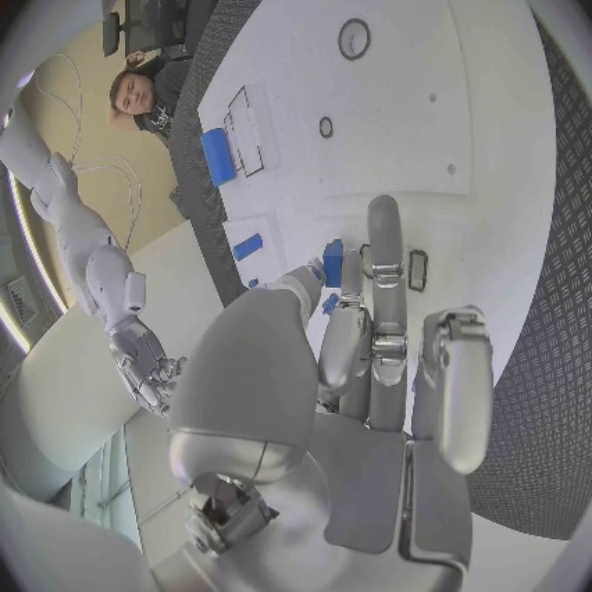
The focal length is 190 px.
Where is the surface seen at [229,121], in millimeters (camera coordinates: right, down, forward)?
(-76, -157, 172)

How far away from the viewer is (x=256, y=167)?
162 millimetres

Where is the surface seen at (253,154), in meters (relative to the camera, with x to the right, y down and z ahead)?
(-0.041, -0.108, 0.159)

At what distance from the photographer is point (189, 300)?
1442 millimetres

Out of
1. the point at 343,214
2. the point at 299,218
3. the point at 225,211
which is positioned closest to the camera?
the point at 343,214

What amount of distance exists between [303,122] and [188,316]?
1638mm

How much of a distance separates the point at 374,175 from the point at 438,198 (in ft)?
0.130

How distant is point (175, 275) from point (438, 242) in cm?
162.1

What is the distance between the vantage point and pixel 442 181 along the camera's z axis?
0.072 meters

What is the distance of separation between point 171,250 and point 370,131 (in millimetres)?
1573

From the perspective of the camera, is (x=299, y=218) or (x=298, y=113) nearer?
(x=298, y=113)

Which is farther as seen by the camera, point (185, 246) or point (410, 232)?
point (185, 246)

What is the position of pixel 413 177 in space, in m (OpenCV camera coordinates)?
(0.064, -0.053, 0.084)

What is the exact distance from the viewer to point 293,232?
192mm

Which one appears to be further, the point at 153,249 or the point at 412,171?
the point at 153,249

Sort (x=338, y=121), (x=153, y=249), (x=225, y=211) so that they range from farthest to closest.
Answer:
(x=153, y=249)
(x=225, y=211)
(x=338, y=121)

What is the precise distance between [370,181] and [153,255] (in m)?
1.575

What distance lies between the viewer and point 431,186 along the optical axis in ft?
0.256

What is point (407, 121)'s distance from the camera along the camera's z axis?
0.236ft

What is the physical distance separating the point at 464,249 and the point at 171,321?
1710 mm

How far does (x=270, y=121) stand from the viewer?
0.145 meters

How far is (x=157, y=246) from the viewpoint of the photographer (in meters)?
1.199

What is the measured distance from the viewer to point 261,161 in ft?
0.504
